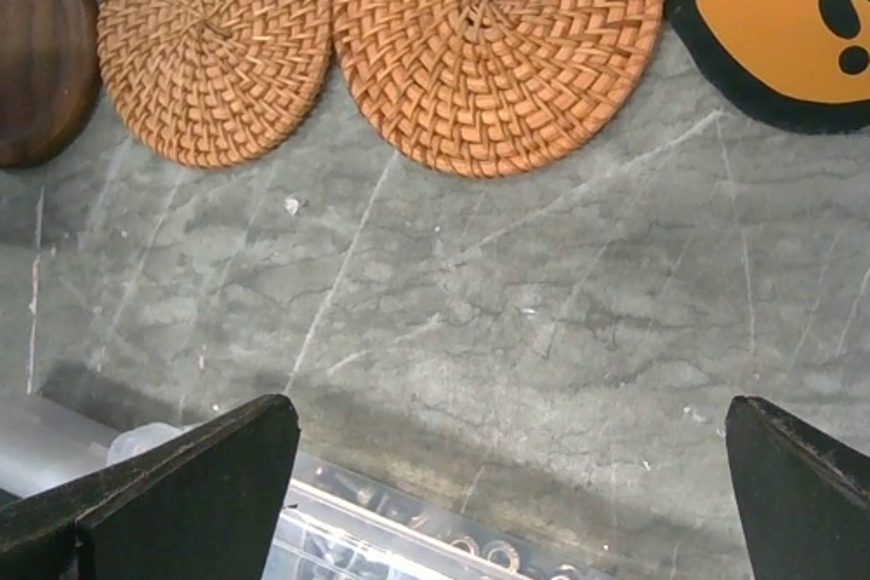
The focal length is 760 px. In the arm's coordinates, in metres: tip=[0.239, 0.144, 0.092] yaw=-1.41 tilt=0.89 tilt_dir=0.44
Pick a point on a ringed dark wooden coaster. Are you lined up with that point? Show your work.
Ringed dark wooden coaster: pixel (11, 7)
Where the gripper would land if it went straight down: (611, 370)
Error right in the image ≈ -0.234 m
Error up in the image ≈ 0.134 m
Image right, in the arm's axes = (cos(yaw), sin(yaw)) = (cos(-1.41), sin(-1.41)) = (0.160, -0.987)
Image up, in the arm's axes = (-sin(yaw), cos(yaw)) = (0.987, 0.160)
Move = error right * image right + error up * image up = -0.234 * (0.160, -0.987) + 0.134 * (0.987, 0.160) = (0.095, 0.252) m
Target = tip + move = (0.239, 0.144) + (0.095, 0.252) = (0.334, 0.396) m
Distance to move = sqrt(0.095^2 + 0.252^2) = 0.269 m
Lined up (within 0.02 m)? 0.269 >= 0.02, so no
